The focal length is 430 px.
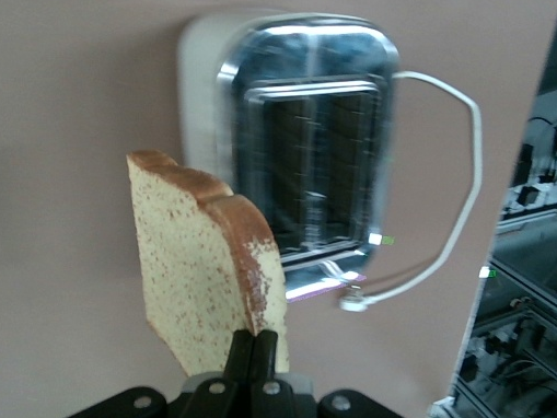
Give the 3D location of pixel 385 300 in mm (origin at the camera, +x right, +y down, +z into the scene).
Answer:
(187, 160, 739)

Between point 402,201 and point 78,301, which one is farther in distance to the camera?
point 402,201

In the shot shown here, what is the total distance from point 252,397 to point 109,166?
0.405 meters

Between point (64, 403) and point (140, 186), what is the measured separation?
0.492 metres

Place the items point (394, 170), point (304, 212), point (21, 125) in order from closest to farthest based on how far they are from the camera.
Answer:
point (304, 212)
point (21, 125)
point (394, 170)

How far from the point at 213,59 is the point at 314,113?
0.086 meters

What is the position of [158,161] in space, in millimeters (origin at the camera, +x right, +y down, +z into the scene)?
(-65, -26, 228)

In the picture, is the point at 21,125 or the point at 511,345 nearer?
the point at 21,125

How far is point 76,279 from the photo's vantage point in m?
0.505

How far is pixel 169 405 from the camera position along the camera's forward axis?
0.383 ft

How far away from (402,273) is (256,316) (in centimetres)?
61.3

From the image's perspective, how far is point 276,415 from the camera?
0.105 meters

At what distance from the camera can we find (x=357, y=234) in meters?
0.407

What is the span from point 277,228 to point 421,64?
13.26 inches

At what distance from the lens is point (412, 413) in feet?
3.077

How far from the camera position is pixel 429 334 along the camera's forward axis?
2.732 ft

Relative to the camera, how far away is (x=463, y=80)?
59.9 centimetres

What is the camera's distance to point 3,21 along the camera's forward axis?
37.7cm

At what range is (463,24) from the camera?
561mm

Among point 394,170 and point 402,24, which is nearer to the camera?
point 402,24

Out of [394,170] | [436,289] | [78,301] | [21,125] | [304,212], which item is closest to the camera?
[304,212]

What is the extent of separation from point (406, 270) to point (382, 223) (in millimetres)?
122

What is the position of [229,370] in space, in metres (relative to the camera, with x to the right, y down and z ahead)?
(-0.015, 0.049, 0.130)
